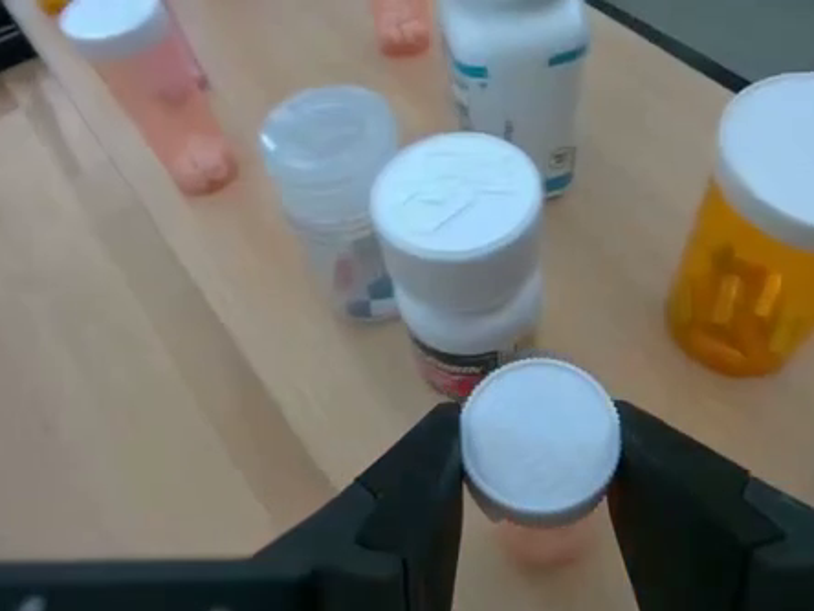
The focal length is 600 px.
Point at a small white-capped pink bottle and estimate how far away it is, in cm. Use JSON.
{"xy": [123, 33], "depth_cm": 16.1}
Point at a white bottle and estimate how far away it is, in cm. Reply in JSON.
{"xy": [517, 39], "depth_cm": 15.1}
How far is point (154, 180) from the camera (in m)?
0.21
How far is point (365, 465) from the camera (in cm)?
15.5
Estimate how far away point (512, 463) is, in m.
0.09
